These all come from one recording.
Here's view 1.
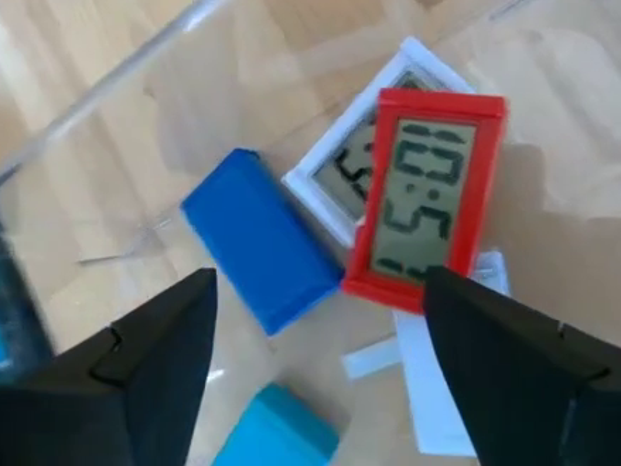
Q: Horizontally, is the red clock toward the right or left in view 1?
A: right
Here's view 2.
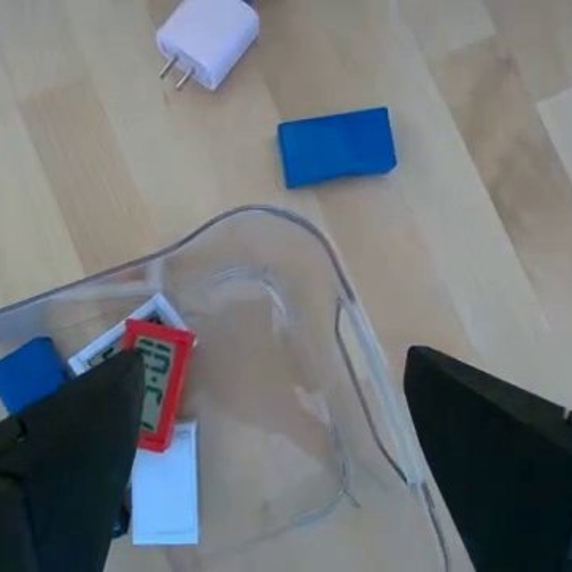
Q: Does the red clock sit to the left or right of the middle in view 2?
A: left
